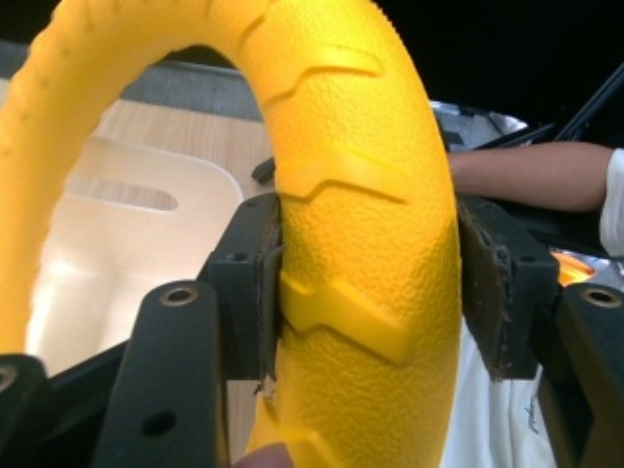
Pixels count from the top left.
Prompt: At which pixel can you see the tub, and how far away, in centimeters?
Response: (x=104, y=242), 36 centimetres

